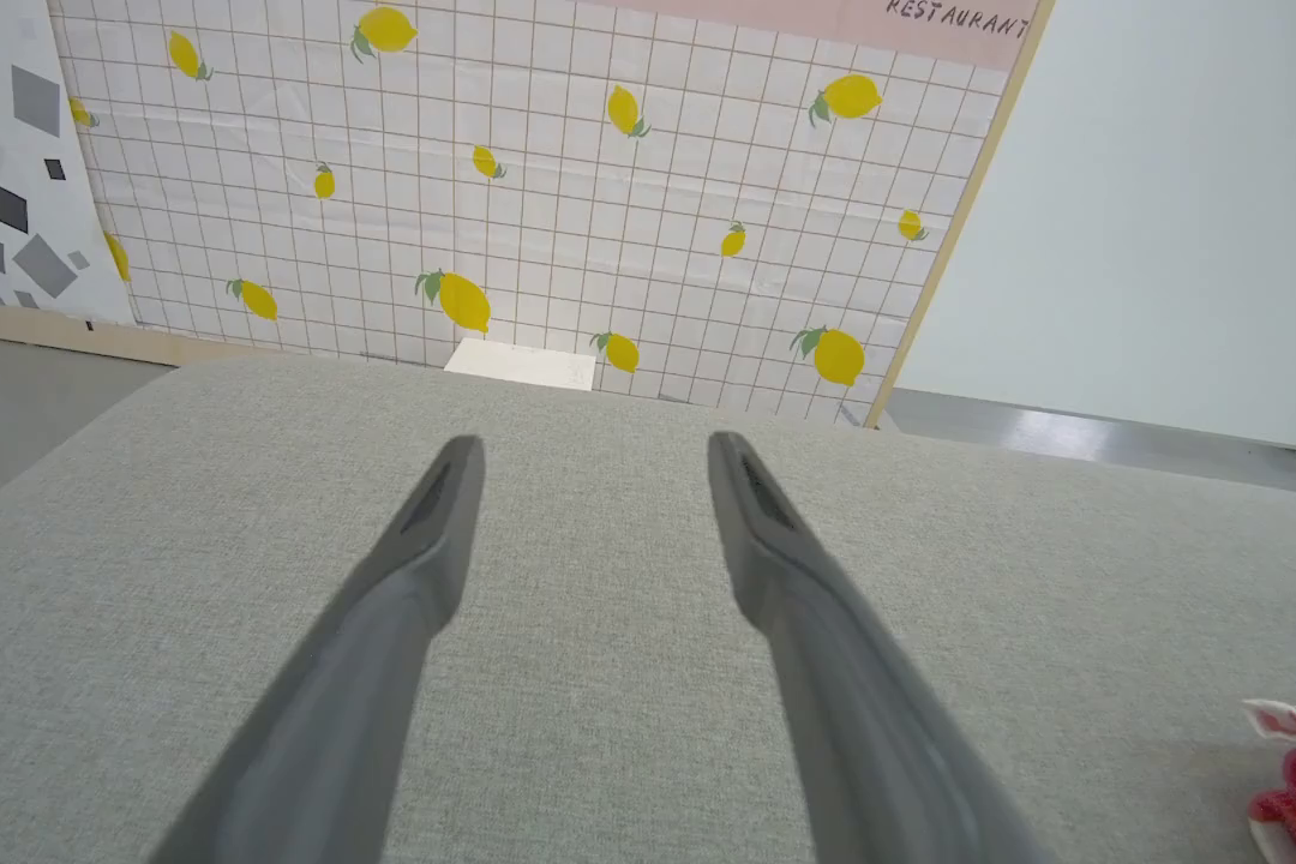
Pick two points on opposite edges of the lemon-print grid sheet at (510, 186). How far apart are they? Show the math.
Actual size ≈ 123.5 cm
Edges: (79, 129), (939, 243)
Apparent size = √((939 - 79)² + (243 - 129)²) = 868 px
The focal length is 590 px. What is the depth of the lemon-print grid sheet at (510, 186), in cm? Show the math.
Depth = focal length × actual size / apparent size = 590 × 123.5 / 868 = 83.9 cm
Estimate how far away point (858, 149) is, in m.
0.758
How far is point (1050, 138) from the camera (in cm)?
87.3
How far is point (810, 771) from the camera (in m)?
0.071
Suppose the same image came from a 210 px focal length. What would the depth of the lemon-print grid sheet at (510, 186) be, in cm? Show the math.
Depth = focal length × actual size / apparent size = 210 × 123.5 / 868 = 29.9 cm
